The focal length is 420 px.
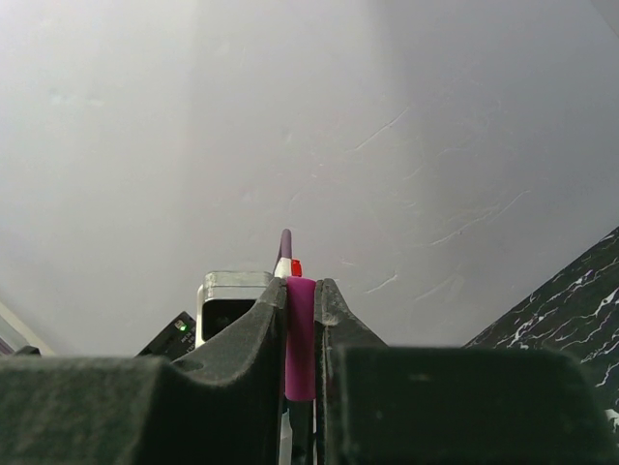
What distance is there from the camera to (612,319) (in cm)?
43.8

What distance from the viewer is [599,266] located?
1.720 ft

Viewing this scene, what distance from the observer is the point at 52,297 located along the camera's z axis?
751 millimetres

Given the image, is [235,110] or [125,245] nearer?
[235,110]

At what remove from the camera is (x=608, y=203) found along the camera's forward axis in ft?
1.95

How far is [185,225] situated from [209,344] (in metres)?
0.63

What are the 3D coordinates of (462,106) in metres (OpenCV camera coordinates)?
(0.221, -0.182, 0.597)

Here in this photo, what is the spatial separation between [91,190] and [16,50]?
23.8 cm

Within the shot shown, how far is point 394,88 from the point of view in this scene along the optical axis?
1.984 feet

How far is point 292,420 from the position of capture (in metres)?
0.23

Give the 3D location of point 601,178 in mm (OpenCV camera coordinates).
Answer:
(423, -78, 589)

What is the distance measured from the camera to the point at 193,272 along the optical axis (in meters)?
0.71

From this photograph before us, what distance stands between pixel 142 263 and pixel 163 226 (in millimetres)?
77

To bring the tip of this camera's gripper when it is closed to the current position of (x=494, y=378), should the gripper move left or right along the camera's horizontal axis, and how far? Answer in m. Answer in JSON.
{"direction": "right", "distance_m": 0.017}

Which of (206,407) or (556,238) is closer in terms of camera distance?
(206,407)

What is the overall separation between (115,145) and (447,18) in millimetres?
535

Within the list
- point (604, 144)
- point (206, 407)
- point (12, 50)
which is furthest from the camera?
point (12, 50)

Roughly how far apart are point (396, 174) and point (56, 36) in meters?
0.56

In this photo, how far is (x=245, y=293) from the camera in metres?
0.24

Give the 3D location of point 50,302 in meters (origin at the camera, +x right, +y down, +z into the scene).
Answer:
(-0.459, 0.125, 0.754)

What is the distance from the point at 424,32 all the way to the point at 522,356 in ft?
2.10

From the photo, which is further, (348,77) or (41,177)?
(41,177)

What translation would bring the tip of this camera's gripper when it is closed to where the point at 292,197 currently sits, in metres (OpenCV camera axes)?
(-0.024, -0.074, 0.508)

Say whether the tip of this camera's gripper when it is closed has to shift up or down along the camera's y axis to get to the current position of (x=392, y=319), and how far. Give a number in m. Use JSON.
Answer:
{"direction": "down", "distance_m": 0.121}

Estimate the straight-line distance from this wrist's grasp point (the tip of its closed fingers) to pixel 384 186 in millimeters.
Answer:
507

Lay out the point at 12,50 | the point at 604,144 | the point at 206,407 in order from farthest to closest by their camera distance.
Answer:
1. the point at 12,50
2. the point at 604,144
3. the point at 206,407

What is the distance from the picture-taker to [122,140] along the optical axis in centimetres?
67.5
